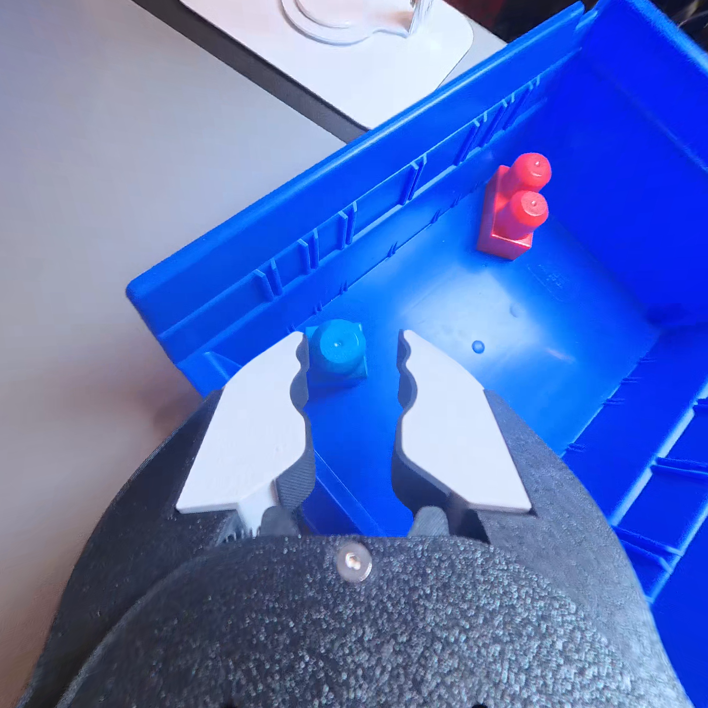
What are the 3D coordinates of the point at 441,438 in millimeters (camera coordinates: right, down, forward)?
(23, 22, 77)

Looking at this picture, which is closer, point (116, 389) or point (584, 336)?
point (116, 389)

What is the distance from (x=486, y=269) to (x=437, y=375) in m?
0.16

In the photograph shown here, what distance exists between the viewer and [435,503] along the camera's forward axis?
6.7 cm

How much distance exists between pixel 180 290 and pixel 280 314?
2.59 inches

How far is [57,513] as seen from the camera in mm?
161

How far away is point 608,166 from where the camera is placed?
0.656 feet

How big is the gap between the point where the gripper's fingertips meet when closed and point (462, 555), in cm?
10.5

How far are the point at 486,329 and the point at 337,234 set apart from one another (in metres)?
0.13

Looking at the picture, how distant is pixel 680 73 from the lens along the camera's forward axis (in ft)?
0.51

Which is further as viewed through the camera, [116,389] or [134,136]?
[134,136]

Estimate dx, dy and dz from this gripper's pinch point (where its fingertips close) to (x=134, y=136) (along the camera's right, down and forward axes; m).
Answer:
(-0.158, -0.148, 0.069)

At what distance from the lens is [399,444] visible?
0.07 meters

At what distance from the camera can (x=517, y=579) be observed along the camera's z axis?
4.7cm

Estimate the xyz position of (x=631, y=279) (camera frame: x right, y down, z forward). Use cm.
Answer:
(21.7, -5.8, 23.2)

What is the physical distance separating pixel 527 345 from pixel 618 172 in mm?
127

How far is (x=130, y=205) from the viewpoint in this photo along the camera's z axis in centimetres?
20.3

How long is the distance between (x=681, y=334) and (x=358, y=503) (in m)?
0.26

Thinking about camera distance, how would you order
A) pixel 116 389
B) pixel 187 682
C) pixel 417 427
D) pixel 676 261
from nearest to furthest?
pixel 187 682, pixel 417 427, pixel 116 389, pixel 676 261

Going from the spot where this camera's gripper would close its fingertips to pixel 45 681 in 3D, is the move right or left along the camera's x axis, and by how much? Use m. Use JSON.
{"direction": "left", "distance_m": 0.042}

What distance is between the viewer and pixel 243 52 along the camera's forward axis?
0.24 metres

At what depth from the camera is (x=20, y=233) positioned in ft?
0.62

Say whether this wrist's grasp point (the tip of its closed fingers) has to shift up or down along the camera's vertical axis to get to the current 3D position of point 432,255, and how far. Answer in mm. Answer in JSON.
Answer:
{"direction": "up", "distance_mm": 65}

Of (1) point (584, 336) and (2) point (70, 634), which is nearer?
(2) point (70, 634)

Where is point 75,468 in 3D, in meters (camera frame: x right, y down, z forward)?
(-0.157, 0.064, 0.167)

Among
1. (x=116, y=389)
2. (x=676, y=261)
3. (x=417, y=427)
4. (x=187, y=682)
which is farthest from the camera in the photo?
(x=676, y=261)

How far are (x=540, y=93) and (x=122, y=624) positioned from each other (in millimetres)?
291
